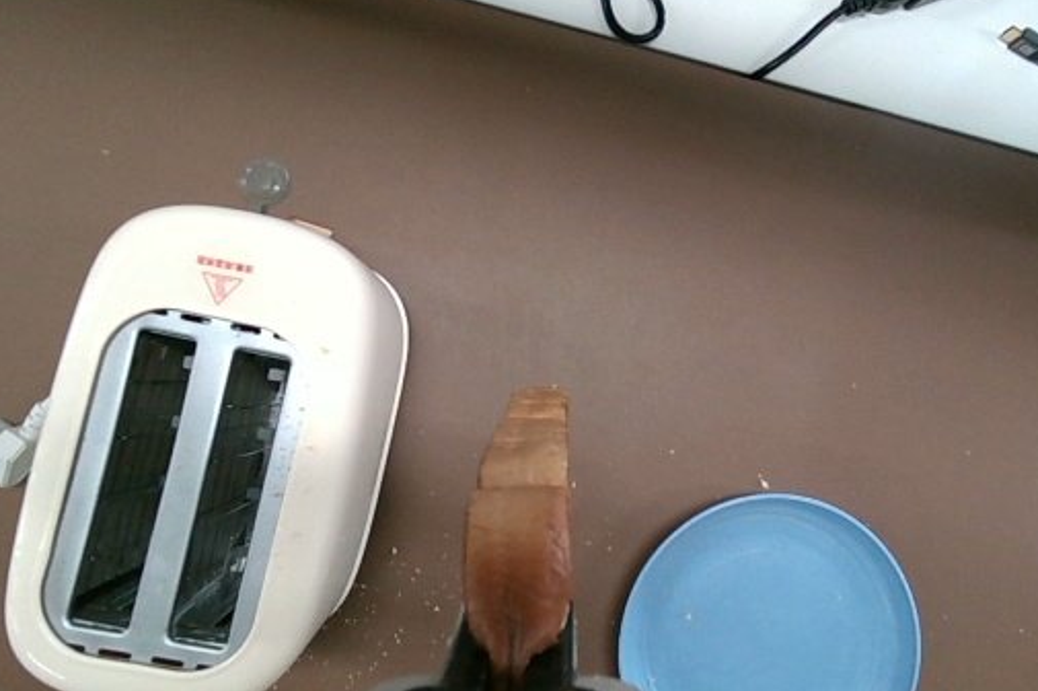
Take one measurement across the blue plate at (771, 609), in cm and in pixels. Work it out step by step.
Real size ≈ 19.5 cm
Opposite edges: (635, 588), (920, 660)
Apparent size = sqrt((920 - 635)^2 + (660 - 588)^2) = 294 px
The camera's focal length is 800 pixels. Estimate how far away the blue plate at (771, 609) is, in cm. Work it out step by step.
Depth = focal length * real size / apparent size = 800 * 19.5 / 294 = 53.1 cm
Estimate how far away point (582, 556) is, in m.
0.521
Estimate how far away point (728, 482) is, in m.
0.535
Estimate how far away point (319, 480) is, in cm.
34.6
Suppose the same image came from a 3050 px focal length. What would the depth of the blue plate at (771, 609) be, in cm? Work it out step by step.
Depth = focal length * real size / apparent size = 3050 * 19.5 / 294 = 202.3 cm
